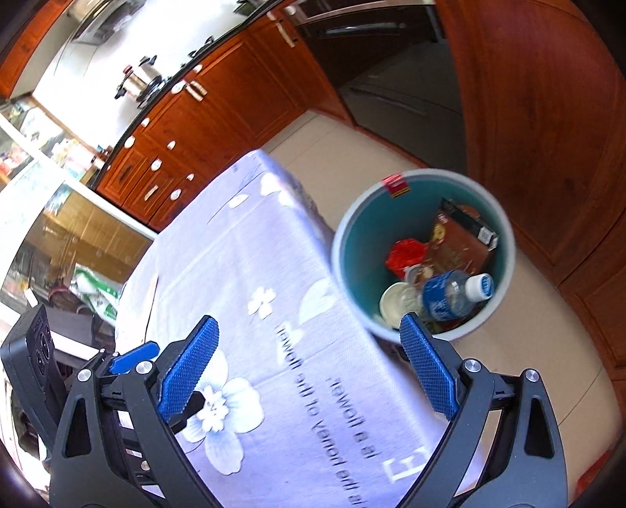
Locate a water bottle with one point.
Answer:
(454, 295)

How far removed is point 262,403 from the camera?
0.21 meters

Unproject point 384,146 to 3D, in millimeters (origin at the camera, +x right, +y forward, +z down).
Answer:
(316, 920, -450)

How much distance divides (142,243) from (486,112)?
166.1 centimetres

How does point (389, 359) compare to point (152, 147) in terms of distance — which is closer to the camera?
point (389, 359)

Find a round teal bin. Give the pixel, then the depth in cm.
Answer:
(385,224), 36.9 cm

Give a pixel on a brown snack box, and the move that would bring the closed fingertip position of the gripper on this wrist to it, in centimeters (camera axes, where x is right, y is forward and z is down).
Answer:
[460, 242], offset (20.3, 15.1, -4.9)

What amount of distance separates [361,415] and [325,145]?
3.867 ft

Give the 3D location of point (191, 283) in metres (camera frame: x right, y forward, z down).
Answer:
(-0.196, 0.363, 0.052)

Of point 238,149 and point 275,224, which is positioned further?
point 238,149

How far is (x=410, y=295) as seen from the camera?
0.34 m

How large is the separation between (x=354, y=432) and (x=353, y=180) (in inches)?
35.72

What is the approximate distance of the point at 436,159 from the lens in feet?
1.96

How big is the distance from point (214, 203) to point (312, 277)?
11.66 inches

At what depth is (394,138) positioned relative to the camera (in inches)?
29.33

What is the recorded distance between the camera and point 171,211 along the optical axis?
1.32m

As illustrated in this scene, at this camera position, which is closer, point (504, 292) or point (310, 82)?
point (504, 292)

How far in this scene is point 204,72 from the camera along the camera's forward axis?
0.88m

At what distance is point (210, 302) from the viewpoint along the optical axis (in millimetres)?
318

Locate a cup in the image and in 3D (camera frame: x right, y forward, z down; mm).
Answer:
(397, 303), at (138, 354, 80)

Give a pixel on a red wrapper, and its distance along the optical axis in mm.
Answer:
[405, 254], 413 mm

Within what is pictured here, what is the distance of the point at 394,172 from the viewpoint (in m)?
0.84
